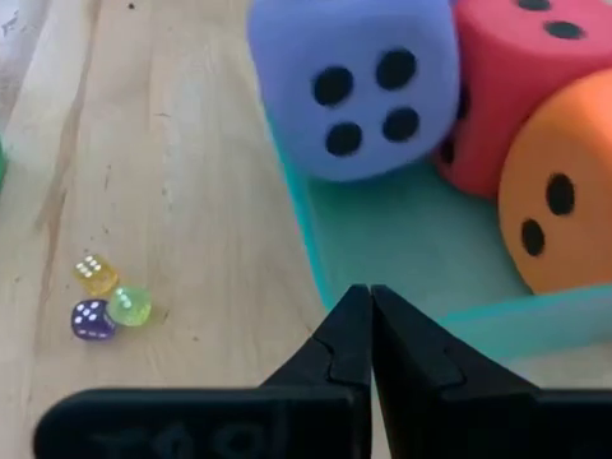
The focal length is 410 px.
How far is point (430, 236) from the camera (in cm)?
20.7
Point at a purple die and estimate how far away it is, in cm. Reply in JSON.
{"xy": [357, 63], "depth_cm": 16.3}
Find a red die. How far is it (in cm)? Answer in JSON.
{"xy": [536, 42], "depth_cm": 16.7}
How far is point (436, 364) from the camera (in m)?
0.06
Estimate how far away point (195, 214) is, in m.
0.22
